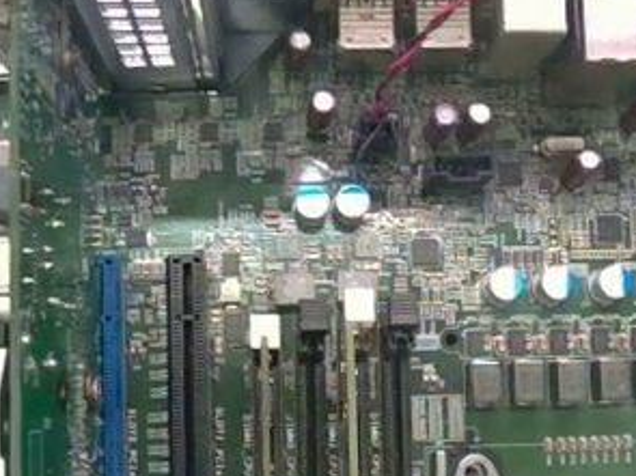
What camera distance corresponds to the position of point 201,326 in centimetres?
20.2

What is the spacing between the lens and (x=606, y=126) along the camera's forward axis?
0.22m

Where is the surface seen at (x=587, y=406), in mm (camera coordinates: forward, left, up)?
(205, -65, -41)

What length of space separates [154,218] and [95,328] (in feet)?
0.11

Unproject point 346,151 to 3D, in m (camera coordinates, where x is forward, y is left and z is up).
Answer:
(0.214, -0.007, 0.021)

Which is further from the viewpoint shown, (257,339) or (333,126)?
(333,126)

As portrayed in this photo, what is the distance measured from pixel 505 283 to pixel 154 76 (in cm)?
9.6

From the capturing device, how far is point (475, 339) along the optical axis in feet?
0.68

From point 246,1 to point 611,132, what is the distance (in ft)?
0.31

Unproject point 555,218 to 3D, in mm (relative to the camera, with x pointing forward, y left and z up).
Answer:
(214, -58, 4)

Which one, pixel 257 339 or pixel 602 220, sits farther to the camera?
pixel 602 220

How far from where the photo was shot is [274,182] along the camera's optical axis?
0.694 ft

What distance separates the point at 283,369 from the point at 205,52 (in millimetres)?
75

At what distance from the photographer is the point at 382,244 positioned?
0.689 ft

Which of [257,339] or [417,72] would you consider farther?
[417,72]

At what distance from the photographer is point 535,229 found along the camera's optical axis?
21.3cm

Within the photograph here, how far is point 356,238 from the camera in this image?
0.21 meters

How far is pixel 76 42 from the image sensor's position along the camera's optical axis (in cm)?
17.6

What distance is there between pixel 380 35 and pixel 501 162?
0.04m

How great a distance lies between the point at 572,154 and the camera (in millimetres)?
215

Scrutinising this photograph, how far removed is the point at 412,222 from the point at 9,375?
10.8cm
